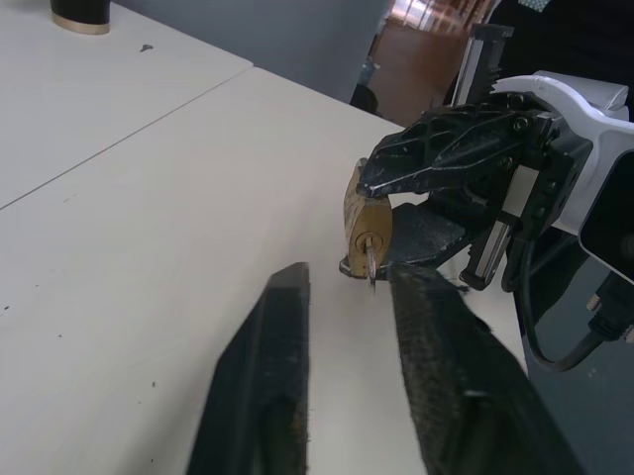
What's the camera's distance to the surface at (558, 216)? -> around 6.2 in
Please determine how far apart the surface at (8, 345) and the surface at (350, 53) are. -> around 34.4 in
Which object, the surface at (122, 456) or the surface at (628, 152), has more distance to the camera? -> the surface at (122, 456)
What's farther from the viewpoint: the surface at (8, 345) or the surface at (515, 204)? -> the surface at (8, 345)
